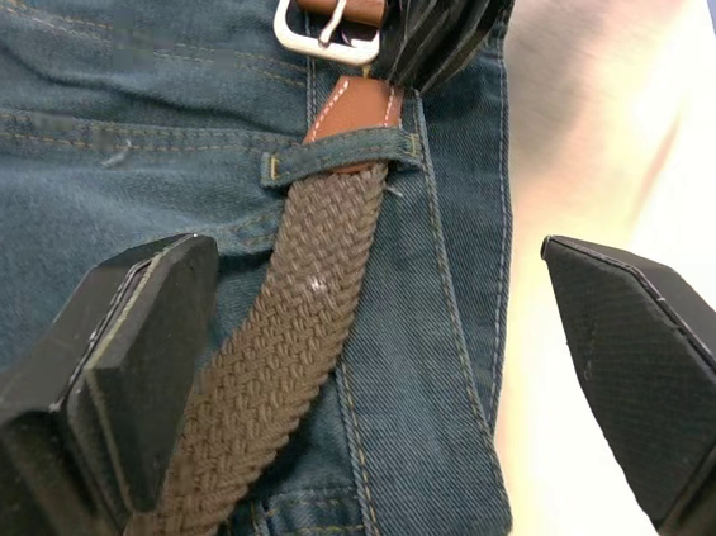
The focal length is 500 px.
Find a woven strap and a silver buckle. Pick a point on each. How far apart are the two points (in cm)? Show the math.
Woven strap: pixel (328, 256), depth ≈ 13.5 cm
Silver buckle: pixel (358, 55), depth ≈ 16.3 cm
Difference in the image plane ≈ 6.5 cm
Depth difference = 16.3 - 13.5 = 2.8 cm
Total distance = √(difference in the image plane² + depth difference²) = √(6.5² + 2.8²) = 7.1 cm
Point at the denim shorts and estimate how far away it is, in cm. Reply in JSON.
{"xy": [126, 86], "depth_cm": 15.8}
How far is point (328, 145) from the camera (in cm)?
14.7
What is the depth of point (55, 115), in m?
0.153
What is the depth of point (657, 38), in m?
0.240
